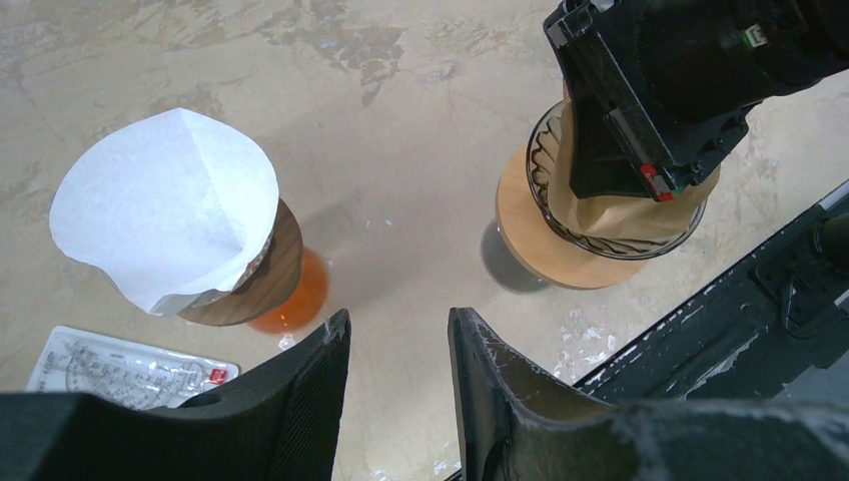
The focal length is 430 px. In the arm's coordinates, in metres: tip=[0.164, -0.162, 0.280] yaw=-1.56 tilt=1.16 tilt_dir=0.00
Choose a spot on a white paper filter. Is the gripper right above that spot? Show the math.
White paper filter: at (163, 210)
Where the gripper would land: (410, 363)
Offset right in the image ≈ -0.141 m
Offset up in the image ≈ 0.072 m
Image right, in the arm's axes = (cos(yaw), sin(yaw)) = (cos(-1.56), sin(-1.56)) = (0.011, -1.000)
Image up, in the arm's axes = (-sin(yaw), cos(yaw)) = (1.000, 0.011)
Move = offset right · image right + offset up · image up = -0.141 · (0.011, -1.000) + 0.072 · (1.000, 0.011) = (0.070, 0.142) m
New position = tip + move = (0.164, -0.162) + (0.070, 0.142) = (0.234, -0.020) m
Distance to move = √(0.070² + 0.142²) = 0.158 m
Lined up (within 0.02 m)? 0.158 ≥ 0.02, so no
